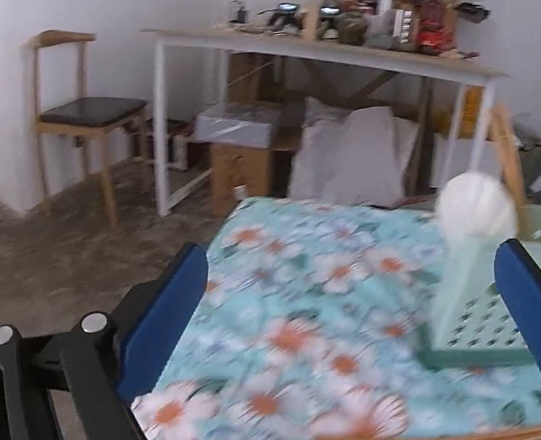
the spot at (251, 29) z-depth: 1.499 metres.
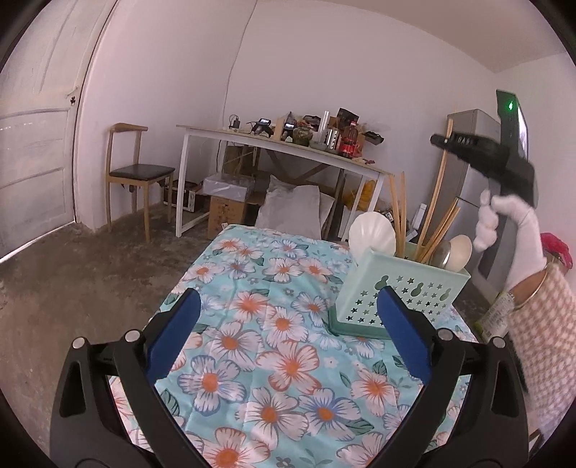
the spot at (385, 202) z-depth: 2.131 metres.
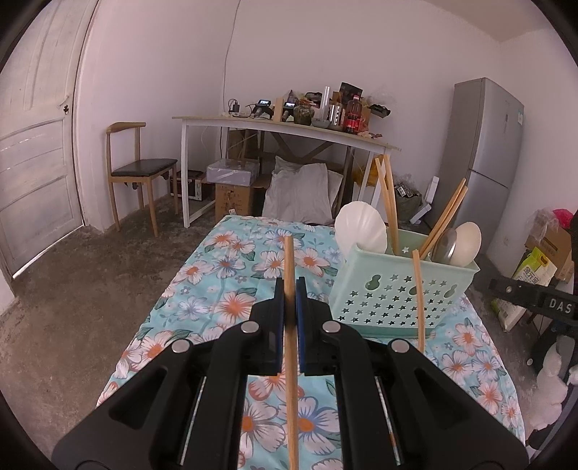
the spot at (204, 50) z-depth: 1.546 metres.
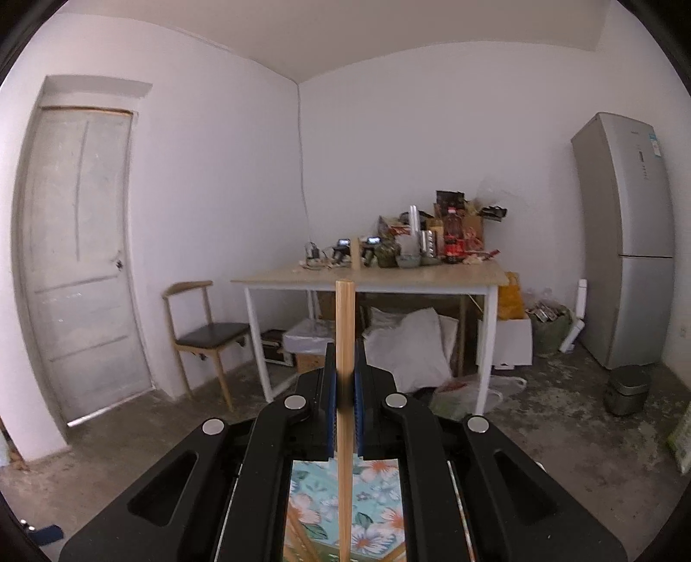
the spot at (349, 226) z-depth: 2.352 metres.
